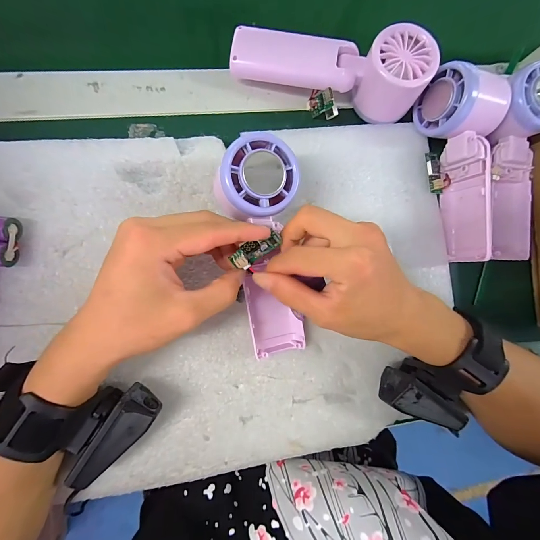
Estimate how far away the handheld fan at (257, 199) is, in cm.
22.7
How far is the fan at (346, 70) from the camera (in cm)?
25.1
